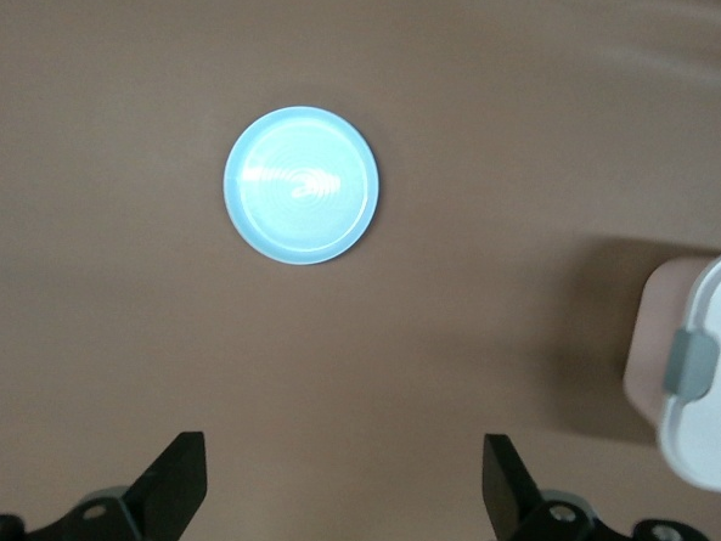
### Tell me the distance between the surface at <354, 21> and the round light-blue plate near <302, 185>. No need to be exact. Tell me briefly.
Somewhere around 20 cm.

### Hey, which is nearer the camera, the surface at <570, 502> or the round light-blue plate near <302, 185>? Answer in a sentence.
I'd say the surface at <570, 502>.

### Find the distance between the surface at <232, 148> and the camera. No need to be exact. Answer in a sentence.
It's roughly 57 cm from the lens.

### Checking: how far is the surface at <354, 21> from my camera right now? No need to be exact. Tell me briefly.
56 cm or so.

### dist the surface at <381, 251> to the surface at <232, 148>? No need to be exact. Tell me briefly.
Approximately 22 cm.

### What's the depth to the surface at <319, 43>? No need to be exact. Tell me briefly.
Somewhere near 56 cm.

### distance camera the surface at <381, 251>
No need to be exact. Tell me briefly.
59 cm or so.

